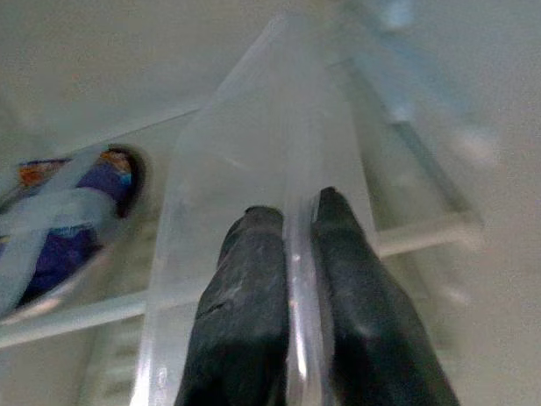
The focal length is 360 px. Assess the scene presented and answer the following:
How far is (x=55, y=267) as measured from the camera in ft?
0.73

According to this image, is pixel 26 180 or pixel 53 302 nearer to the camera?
pixel 53 302

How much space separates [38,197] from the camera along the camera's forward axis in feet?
0.89

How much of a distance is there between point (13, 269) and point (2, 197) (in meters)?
0.11

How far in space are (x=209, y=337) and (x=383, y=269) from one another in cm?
3.4

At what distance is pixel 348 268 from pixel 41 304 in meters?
0.21

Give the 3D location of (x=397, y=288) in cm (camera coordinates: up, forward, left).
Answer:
(-1.5, 6.4, -2.3)

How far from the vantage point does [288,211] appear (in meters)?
0.09

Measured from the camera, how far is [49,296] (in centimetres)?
21.1

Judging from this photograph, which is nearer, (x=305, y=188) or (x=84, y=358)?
(x=305, y=188)

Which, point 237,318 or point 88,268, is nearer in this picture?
point 237,318

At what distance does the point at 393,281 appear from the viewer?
0.07m

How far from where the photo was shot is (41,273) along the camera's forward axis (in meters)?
0.22

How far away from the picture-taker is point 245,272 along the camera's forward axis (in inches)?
2.50

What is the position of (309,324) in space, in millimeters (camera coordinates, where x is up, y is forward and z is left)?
(-22, 65, -7)

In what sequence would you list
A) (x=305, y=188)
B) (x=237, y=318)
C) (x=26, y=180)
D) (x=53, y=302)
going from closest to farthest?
1. (x=237, y=318)
2. (x=305, y=188)
3. (x=53, y=302)
4. (x=26, y=180)

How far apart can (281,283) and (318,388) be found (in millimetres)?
21

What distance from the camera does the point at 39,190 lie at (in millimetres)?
280

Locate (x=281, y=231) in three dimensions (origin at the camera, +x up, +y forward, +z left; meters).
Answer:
(-0.006, 0.077, -0.002)

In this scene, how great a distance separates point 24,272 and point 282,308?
22.5 cm

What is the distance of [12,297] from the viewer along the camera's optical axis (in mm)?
208

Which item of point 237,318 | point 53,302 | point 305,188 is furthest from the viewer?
point 53,302

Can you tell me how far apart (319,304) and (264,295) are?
12 millimetres
